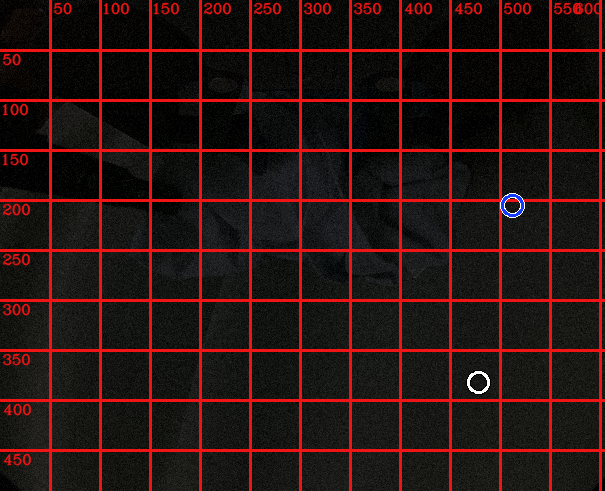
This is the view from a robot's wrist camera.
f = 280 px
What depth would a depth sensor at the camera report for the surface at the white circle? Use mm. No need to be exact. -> 157 mm.
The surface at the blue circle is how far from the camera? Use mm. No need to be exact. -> 184 mm.
